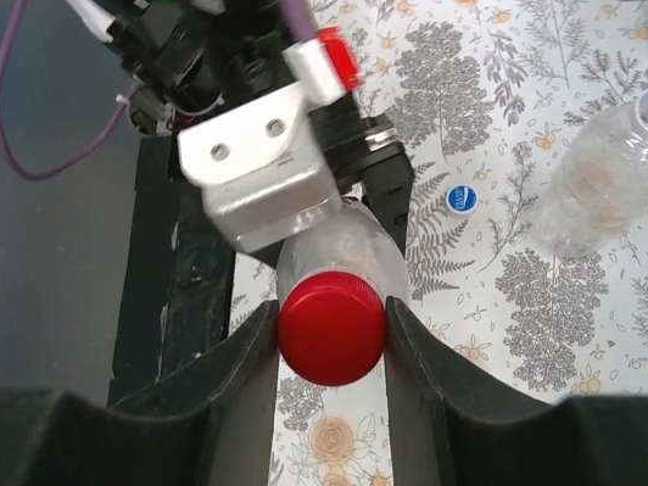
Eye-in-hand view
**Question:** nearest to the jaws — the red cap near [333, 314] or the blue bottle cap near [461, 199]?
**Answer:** The red cap.

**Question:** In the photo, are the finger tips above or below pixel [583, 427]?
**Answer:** Above.

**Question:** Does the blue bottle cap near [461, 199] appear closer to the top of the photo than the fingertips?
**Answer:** Yes.

